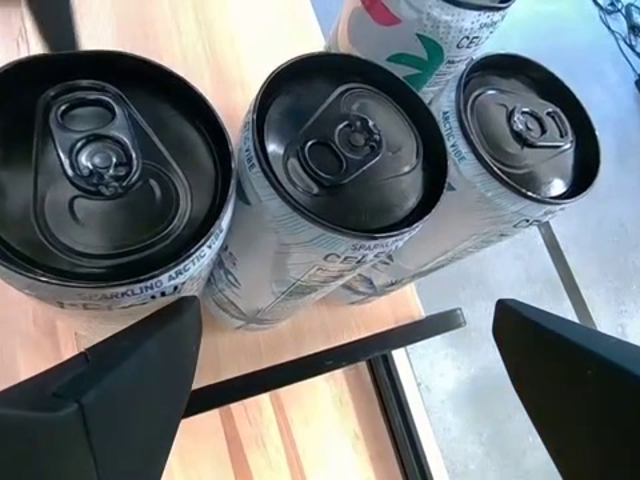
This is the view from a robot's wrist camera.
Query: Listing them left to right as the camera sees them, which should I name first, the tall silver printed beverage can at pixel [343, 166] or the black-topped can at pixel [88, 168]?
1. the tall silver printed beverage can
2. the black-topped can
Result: 2.
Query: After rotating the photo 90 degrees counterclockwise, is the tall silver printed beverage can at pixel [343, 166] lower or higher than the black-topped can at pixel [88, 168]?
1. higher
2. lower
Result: 1.
